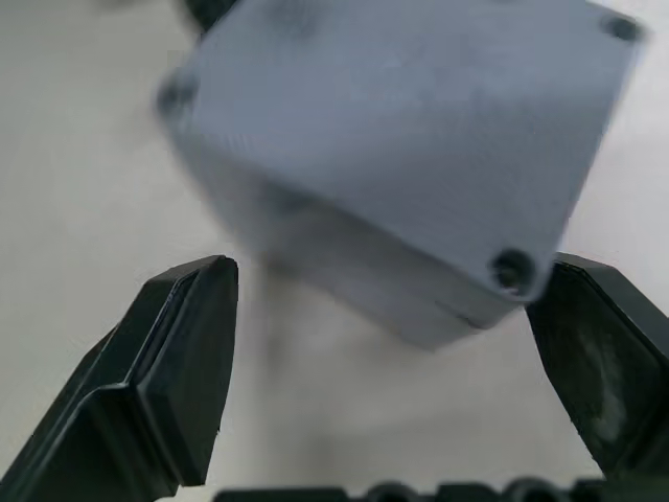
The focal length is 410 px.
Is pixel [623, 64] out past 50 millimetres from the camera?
Yes
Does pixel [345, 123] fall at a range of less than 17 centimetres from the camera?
Yes
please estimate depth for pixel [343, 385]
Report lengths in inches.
4.4 inches
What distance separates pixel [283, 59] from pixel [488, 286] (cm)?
5.8 centimetres
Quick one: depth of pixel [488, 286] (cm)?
6.6 centimetres
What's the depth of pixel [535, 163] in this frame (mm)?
73 millimetres
